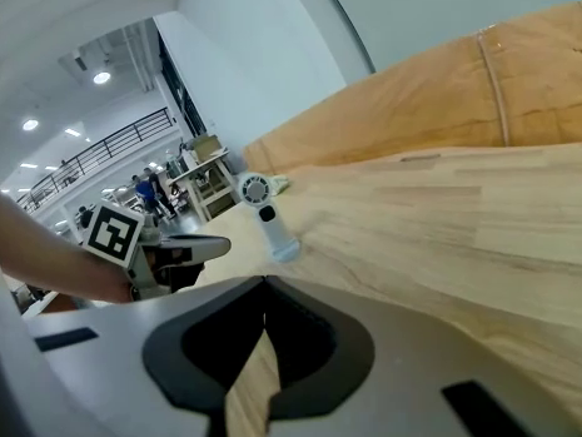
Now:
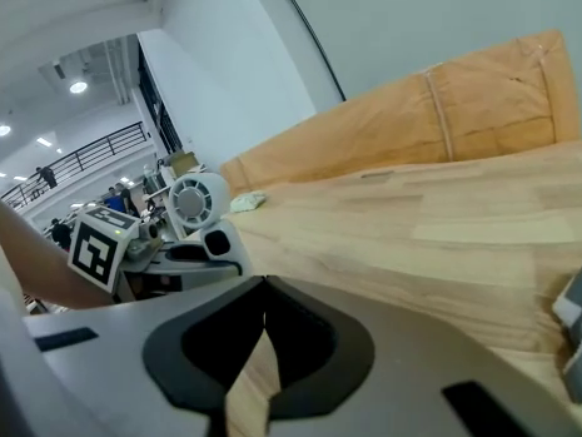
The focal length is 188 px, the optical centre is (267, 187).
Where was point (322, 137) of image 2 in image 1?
[353, 113]
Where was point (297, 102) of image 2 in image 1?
[325, 77]
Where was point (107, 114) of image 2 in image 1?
[132, 102]
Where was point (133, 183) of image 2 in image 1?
[161, 167]
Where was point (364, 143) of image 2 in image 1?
[404, 120]
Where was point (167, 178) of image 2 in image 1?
[189, 162]
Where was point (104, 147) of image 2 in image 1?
[131, 134]
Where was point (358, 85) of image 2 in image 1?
[393, 55]
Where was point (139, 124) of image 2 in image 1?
[164, 110]
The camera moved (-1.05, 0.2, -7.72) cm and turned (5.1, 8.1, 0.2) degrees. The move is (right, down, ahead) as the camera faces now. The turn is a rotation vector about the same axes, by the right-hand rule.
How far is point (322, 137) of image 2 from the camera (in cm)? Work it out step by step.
Same point in image 1: (353, 113)
Lens distortion: too large to triangulate
Depth by eye ≈ 75.4 cm
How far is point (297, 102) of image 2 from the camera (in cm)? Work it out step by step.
Same point in image 1: (325, 77)
Lens distortion: too large to triangulate
Depth by eye ≈ 81.7 cm
